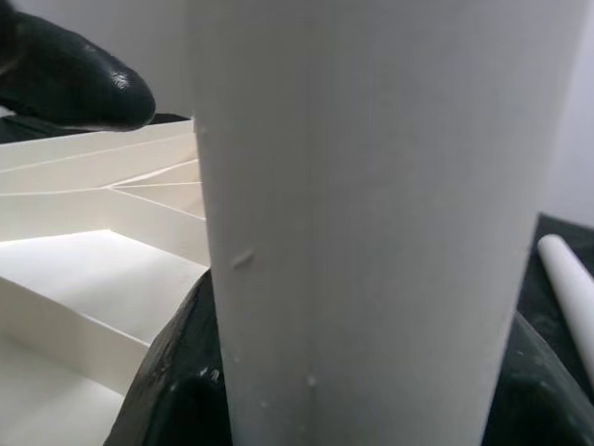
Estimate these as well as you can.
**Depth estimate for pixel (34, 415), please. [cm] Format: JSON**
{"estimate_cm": 15.9}

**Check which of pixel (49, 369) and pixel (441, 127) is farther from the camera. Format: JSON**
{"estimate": "pixel (49, 369)"}

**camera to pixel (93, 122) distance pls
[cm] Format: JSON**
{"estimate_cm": 11.7}

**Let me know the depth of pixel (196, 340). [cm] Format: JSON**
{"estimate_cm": 6.4}

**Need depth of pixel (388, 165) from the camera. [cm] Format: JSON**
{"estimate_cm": 4.7}

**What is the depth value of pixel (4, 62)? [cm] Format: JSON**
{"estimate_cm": 10.4}

